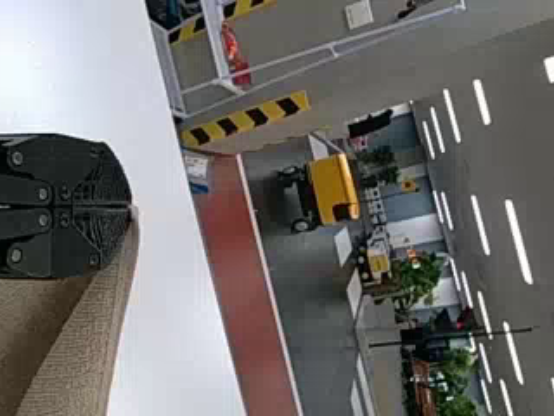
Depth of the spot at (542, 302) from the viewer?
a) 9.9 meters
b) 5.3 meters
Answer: b) 5.3 meters
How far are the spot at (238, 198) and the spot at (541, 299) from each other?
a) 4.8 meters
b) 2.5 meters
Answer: a) 4.8 meters
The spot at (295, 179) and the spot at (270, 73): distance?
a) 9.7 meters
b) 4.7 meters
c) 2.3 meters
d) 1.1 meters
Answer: c) 2.3 meters
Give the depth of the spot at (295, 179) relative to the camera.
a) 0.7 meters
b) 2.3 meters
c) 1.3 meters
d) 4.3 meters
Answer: d) 4.3 meters
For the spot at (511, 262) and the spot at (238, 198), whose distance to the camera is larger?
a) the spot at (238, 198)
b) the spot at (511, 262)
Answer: b) the spot at (511, 262)
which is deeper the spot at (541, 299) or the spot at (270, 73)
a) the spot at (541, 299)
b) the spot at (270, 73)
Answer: a) the spot at (541, 299)
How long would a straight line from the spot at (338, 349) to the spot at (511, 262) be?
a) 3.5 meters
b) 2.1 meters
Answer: a) 3.5 meters
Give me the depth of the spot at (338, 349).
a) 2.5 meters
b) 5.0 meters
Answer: b) 5.0 meters
